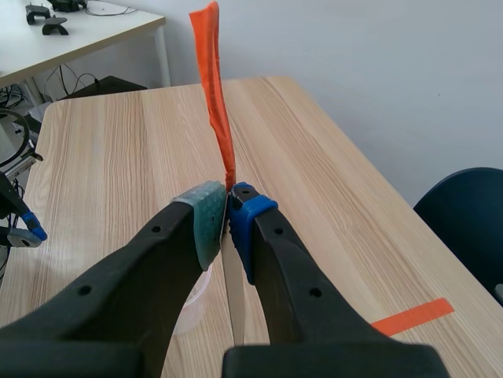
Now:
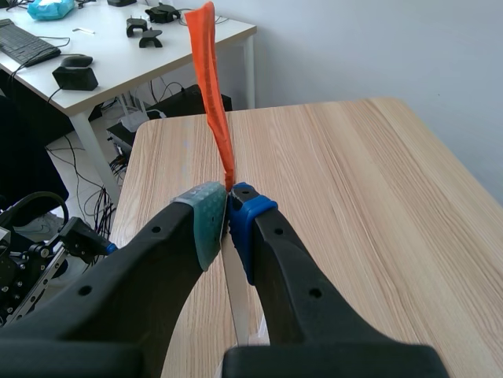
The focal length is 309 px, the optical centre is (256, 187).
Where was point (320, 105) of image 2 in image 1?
[222, 83]
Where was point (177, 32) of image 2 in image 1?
[84, 21]
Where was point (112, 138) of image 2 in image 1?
[21, 130]
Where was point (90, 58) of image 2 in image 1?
out of view
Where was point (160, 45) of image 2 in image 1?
[66, 32]
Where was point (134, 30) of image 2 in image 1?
[35, 17]
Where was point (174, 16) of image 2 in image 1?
[80, 5]
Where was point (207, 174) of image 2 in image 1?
[119, 143]
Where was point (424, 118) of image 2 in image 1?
[317, 96]
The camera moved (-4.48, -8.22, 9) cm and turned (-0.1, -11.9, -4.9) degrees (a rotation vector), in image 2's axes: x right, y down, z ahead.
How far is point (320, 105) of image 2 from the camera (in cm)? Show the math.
Same point in image 1: (222, 83)
Lens distortion: small
With the camera's turn undone = (222, 83) rotated by (0.1, 11.9, 4.9) degrees = (295, 82)
Parallax in x = 295 − 320 = -25 px
Pixels from centre = 295 − 256 = 39 px
Depth = (focal length × move right − pixels from centre × move ahead) ÷ parallax = (309 × (-4.48) − 39 × 9) ÷ (-25) = (-1384.32 − 351) ÷ (-25) = -1735.32 ÷ (-25) = 69.4 cm
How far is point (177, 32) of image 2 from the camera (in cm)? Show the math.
Same point in image 1: (84, 21)
Lens distortion: small
With the camera's turn undone = (84, 21) rotated by (0.1, 11.9, 4.9) degrees = (173, 23)
Parallax in y = 23 − 32 = -9 px, too small to triangulate
Depth ≈ 108.4 cm
